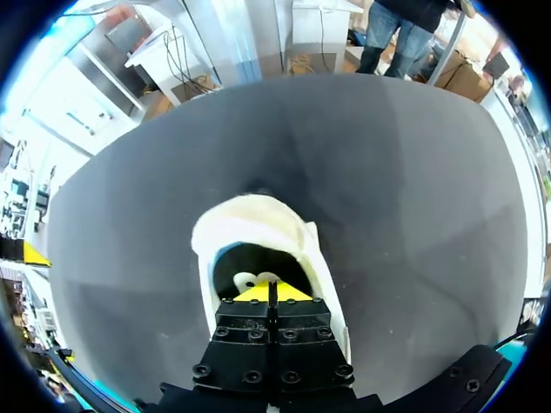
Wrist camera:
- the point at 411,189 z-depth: 18.4 centimetres
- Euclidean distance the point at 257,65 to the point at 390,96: 41.7 centimetres
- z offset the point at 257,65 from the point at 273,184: 24.2 centimetres
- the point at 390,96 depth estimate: 21.9 centimetres
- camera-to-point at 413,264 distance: 16.3 centimetres
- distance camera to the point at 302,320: 7.2 centimetres
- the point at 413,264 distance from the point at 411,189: 9.2 centimetres
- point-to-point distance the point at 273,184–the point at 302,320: 15.1 centimetres
